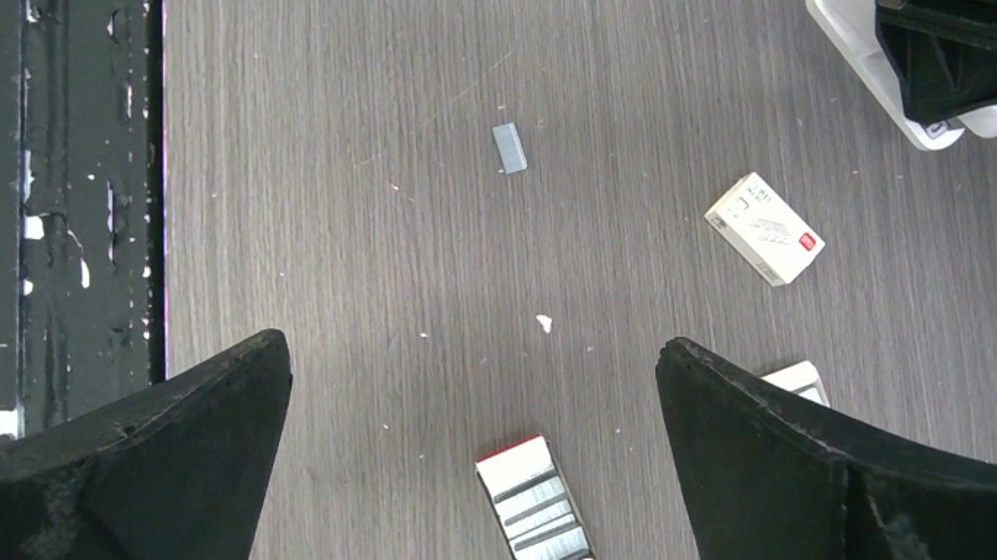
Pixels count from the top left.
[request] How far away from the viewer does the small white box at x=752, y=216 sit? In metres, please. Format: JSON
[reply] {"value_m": 0.327}
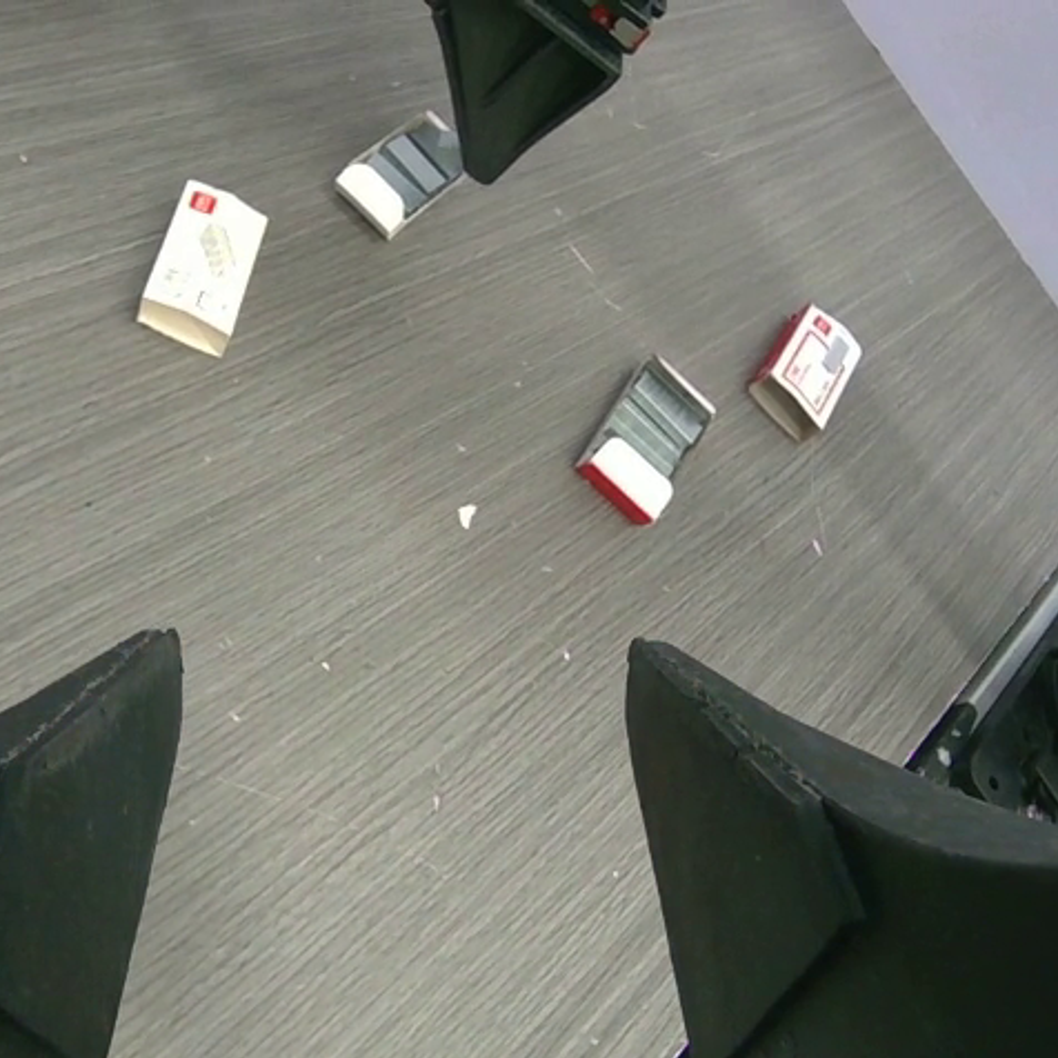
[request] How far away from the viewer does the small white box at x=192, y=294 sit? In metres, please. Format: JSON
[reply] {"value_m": 0.316}
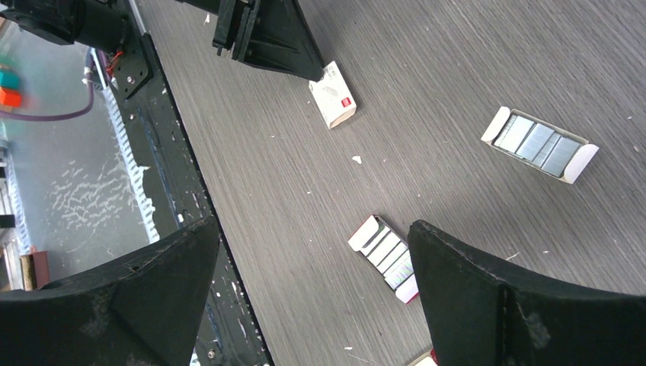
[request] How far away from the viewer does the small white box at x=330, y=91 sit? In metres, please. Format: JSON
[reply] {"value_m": 0.317}
